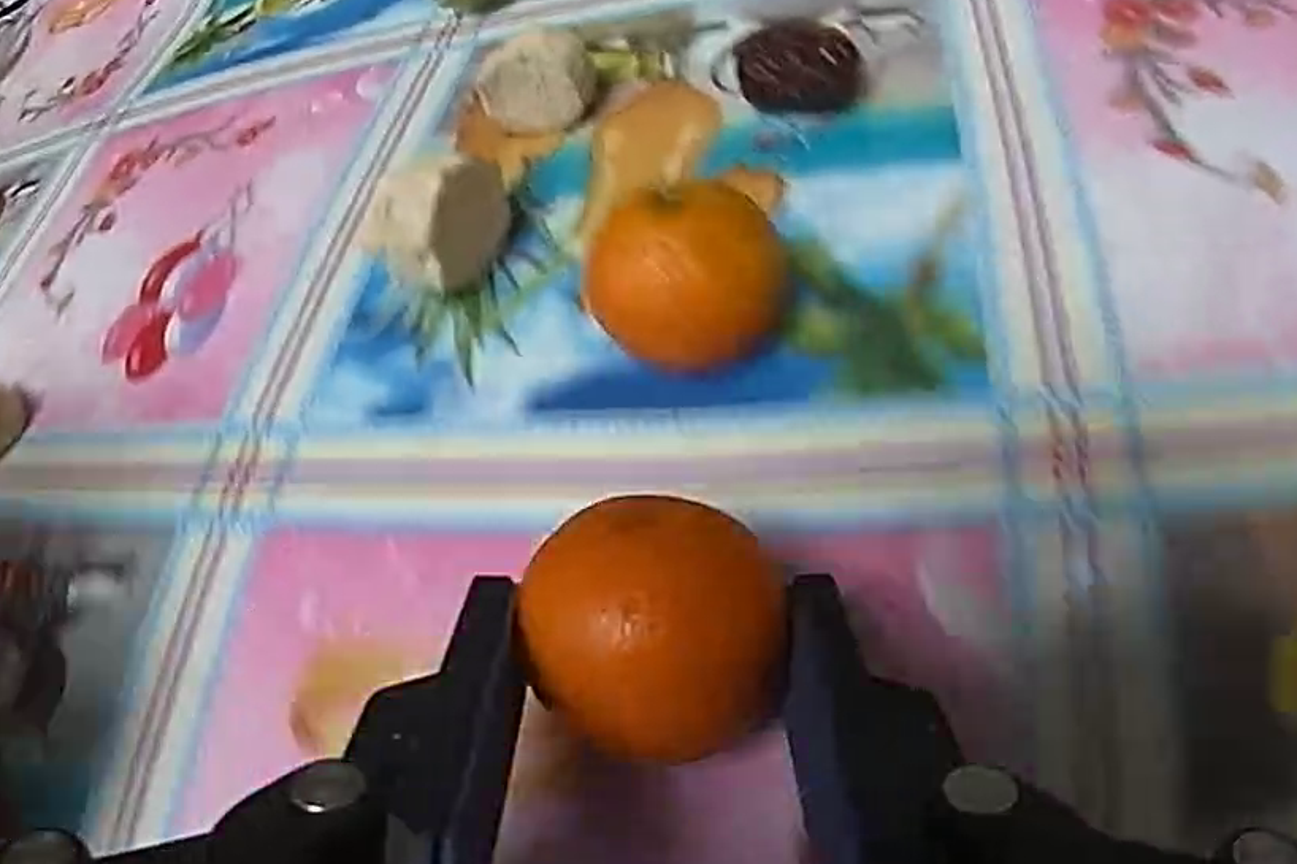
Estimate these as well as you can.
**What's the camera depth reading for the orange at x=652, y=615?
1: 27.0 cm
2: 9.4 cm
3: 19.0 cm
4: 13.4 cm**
2

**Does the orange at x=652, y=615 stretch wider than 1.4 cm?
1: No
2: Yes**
2

